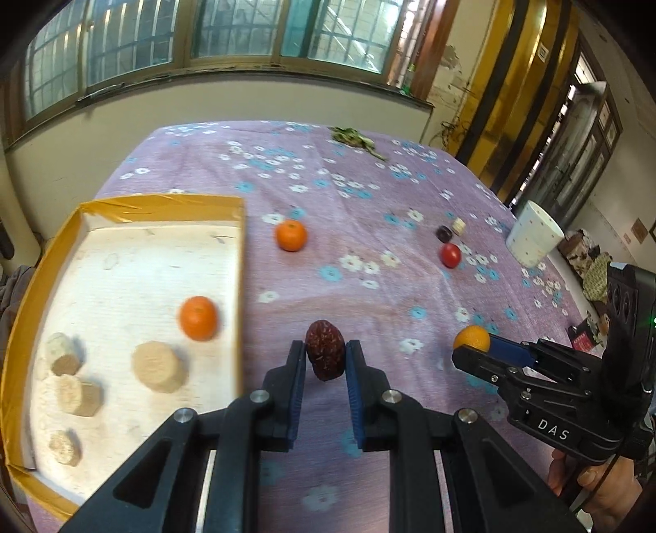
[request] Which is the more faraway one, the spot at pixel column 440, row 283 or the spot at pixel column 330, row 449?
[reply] The spot at pixel column 440, row 283
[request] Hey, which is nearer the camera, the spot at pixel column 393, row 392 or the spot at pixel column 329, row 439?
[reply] The spot at pixel column 393, row 392
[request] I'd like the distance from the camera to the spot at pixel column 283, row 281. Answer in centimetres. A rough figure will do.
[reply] 24cm
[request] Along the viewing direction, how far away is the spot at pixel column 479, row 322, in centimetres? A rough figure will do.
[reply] 26cm
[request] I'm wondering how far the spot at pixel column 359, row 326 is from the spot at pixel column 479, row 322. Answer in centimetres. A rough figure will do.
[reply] 16cm
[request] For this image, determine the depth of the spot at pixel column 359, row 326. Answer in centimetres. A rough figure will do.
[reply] 23cm
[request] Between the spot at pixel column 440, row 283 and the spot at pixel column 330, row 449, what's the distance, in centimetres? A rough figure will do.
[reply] 22cm
